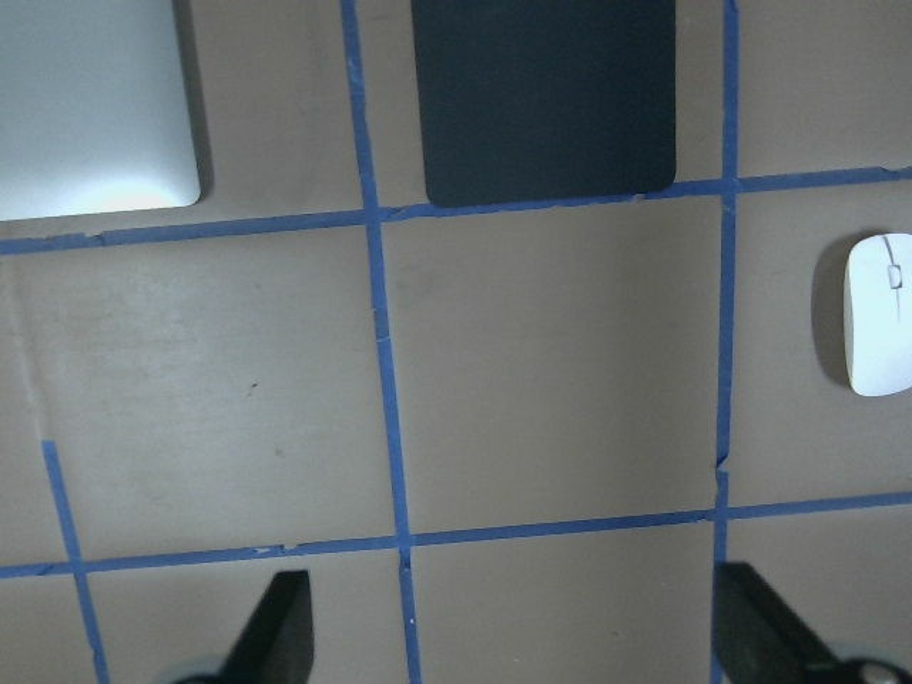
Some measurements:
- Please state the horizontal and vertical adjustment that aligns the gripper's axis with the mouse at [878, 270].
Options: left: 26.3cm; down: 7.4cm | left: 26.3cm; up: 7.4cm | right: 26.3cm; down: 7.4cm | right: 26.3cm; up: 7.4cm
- right: 26.3cm; up: 7.4cm
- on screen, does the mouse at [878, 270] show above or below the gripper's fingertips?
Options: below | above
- above
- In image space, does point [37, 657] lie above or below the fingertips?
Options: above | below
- below
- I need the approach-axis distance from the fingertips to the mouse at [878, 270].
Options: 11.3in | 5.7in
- 11.3in
